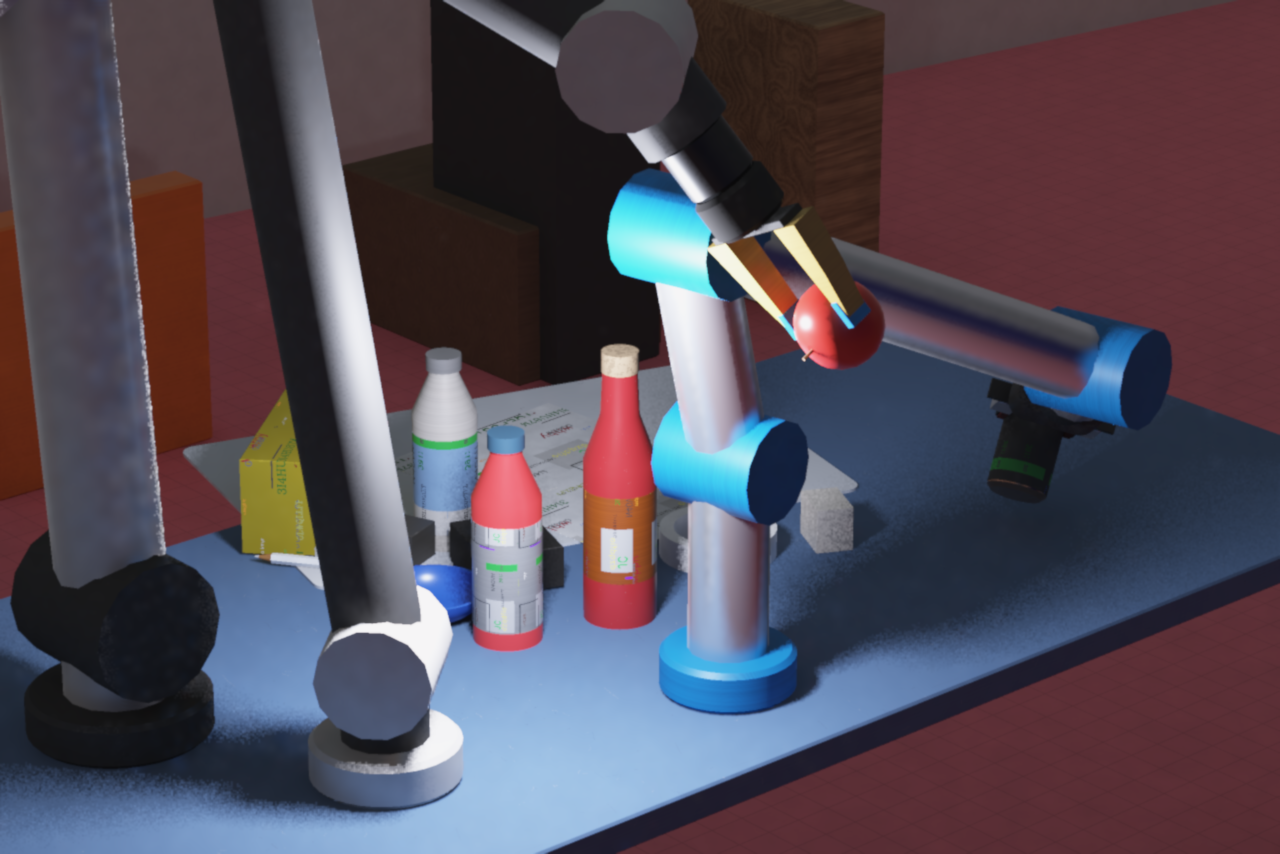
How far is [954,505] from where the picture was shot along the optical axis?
338.7 centimetres

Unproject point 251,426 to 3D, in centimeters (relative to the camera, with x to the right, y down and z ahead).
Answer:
(-60.2, -0.1, 598.0)

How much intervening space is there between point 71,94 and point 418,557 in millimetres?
663

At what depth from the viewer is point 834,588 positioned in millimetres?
3219

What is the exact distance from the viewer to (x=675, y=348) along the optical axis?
2890 mm

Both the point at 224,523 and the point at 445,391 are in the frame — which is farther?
the point at 224,523

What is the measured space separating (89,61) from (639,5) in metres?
0.403

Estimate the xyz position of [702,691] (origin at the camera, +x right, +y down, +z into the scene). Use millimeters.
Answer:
(48, 205, 2988)

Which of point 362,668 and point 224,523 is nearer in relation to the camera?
point 362,668

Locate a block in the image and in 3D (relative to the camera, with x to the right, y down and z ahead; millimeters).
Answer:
(826, 520), at (158, 79, 3278)

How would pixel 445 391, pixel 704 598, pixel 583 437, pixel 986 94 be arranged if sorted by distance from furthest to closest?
pixel 986 94 > pixel 583 437 > pixel 445 391 > pixel 704 598

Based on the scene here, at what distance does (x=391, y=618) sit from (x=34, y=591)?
294 millimetres

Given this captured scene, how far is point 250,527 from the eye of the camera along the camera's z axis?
3.267m

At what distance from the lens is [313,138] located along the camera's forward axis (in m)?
2.691

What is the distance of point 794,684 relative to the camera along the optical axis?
3024mm

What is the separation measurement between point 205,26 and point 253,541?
364.8cm

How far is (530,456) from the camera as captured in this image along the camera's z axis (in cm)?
348.2

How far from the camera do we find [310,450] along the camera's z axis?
2.773m
